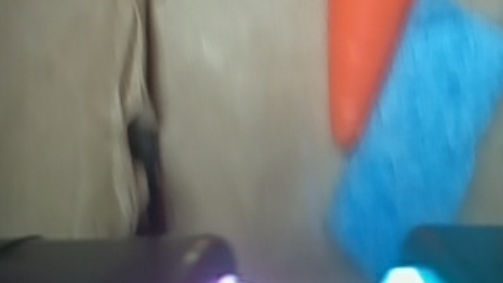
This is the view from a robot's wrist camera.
Q1. How much jaw opening does the blue sponge near (409,172) require?
A1. Close to 2.6 cm.

Q2. What's the end-to-end length of the blue sponge near (409,172)?
A2. Best guess, 6.4 cm.

Q3. In this picture, how far from the camera is the blue sponge near (409,172)?
A3. About 12.7 cm from the camera.

